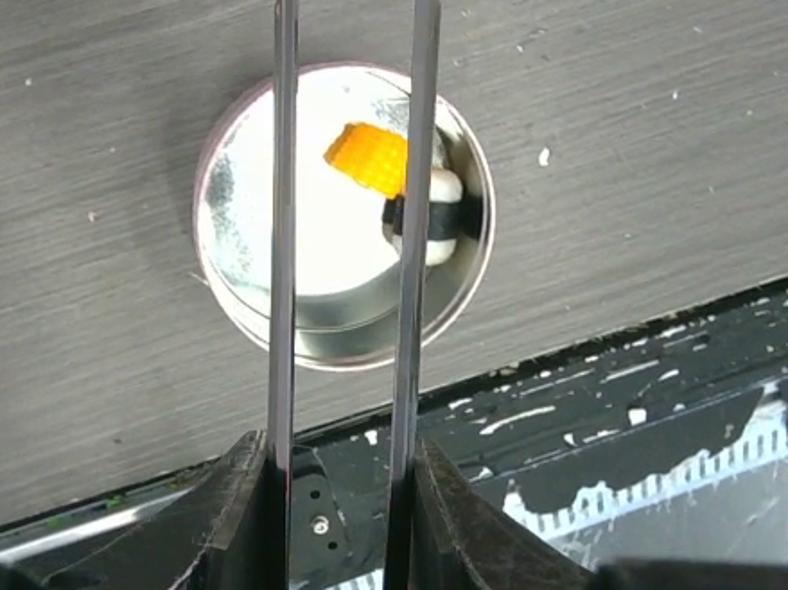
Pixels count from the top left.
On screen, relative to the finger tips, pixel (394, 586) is lower.
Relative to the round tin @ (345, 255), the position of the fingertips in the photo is lower.
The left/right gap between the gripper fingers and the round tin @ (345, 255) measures 0.2cm to the right.
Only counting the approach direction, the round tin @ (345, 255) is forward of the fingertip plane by 20.5cm.
